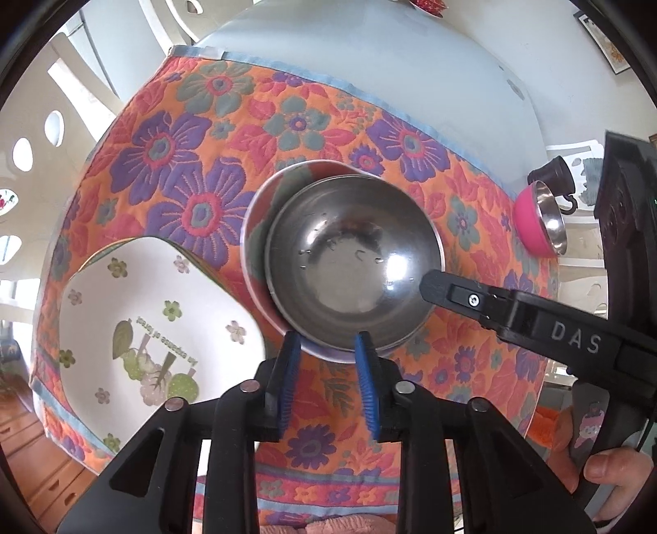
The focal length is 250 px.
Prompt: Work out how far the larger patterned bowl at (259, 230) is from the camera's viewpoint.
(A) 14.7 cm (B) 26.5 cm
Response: (A)

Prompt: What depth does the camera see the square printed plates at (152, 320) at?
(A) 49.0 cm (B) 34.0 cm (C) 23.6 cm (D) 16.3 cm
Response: (D)

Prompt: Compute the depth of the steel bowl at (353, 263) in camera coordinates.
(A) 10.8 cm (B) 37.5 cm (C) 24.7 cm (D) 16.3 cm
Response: (D)

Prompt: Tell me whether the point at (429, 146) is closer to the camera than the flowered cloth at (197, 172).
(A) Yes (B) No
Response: (B)

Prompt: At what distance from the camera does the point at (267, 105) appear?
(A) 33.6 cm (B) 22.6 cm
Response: (B)

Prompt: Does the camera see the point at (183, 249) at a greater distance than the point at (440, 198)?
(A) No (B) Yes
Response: (A)

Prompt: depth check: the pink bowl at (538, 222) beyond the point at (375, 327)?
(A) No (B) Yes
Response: (B)

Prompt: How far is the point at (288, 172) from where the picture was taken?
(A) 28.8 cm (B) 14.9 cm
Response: (B)

